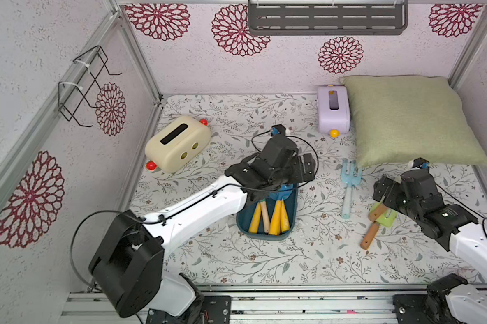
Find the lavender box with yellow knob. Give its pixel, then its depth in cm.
(333, 111), 106.6 cm
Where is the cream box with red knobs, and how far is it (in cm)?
(176, 145), 96.7 cm
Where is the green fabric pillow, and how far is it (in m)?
(421, 118), 0.990 m
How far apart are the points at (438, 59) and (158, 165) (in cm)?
107.0
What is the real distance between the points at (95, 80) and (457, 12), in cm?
113.8
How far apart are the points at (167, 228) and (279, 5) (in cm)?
73.9
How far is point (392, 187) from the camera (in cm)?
76.3
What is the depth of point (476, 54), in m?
1.096
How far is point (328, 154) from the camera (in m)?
1.063
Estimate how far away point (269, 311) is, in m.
0.765
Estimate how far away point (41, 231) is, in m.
0.699
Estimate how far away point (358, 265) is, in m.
0.832
